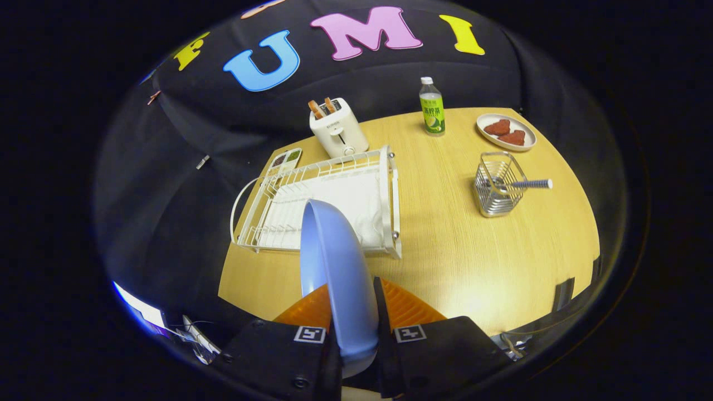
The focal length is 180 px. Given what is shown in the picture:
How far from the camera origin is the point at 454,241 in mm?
309

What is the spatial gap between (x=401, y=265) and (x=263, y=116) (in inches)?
33.79

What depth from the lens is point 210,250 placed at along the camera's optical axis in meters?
0.67

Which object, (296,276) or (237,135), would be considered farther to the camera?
(237,135)

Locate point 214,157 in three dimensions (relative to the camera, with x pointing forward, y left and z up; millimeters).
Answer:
(699, 785, 309)

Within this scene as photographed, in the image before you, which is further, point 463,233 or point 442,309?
point 463,233

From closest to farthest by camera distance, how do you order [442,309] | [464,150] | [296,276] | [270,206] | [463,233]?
[442,309], [463,233], [296,276], [464,150], [270,206]

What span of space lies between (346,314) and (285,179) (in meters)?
0.59

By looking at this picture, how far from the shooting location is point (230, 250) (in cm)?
49.9

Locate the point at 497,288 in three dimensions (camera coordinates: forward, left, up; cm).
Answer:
(22.0, -23.4, -15.9)

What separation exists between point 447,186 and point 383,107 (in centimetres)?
51.1

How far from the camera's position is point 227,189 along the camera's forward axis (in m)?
0.80

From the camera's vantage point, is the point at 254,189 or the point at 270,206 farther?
the point at 254,189

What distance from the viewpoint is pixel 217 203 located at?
0.74 meters

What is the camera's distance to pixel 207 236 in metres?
0.66

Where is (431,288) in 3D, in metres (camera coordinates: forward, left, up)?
(0.273, -0.121, -0.160)

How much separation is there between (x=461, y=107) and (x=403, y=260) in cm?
78.4

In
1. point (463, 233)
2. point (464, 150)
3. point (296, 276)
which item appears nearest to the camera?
point (463, 233)

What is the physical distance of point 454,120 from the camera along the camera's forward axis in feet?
1.67

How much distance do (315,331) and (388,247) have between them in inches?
8.15

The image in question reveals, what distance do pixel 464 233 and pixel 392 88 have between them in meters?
0.65

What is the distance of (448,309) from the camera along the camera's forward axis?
23.6 centimetres

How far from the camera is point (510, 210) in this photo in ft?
0.88
